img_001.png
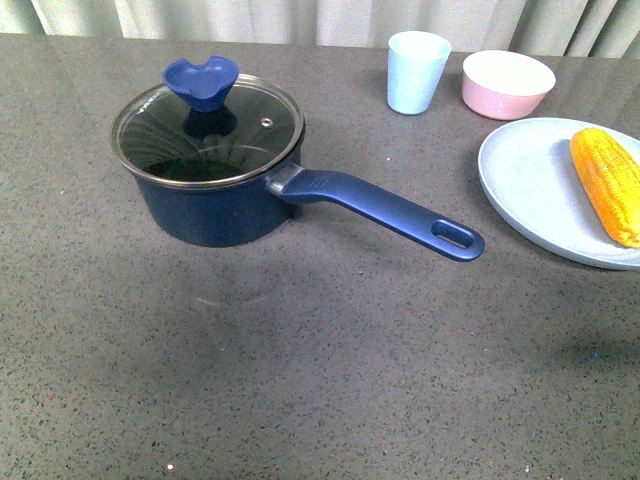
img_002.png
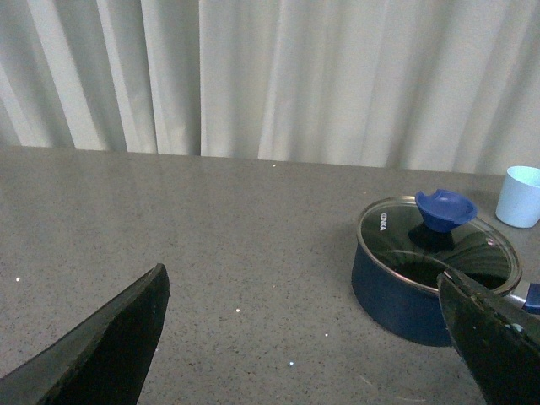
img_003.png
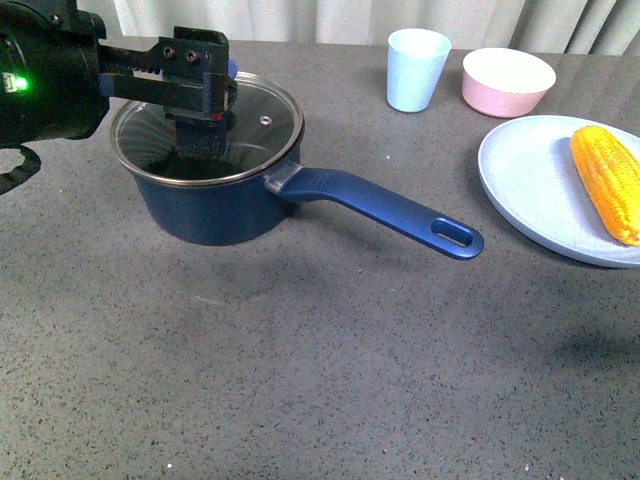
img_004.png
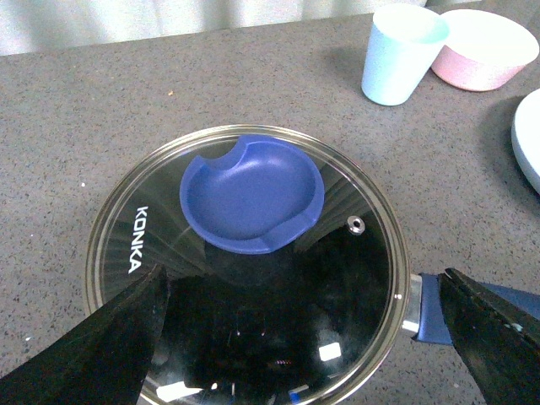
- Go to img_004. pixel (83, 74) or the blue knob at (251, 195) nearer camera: the blue knob at (251, 195)
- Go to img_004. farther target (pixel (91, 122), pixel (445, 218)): pixel (91, 122)
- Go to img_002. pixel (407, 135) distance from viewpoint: 27.9 inches
